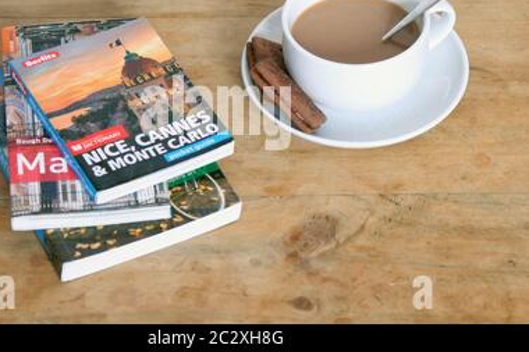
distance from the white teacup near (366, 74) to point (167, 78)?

14.7 cm

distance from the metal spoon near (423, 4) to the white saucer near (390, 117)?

8.4 cm

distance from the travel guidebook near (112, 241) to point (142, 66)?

14.5 cm

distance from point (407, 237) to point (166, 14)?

27.8 cm

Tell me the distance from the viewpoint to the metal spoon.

112.9 cm

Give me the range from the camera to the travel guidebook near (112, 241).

107.3 cm

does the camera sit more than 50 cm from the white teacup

Yes

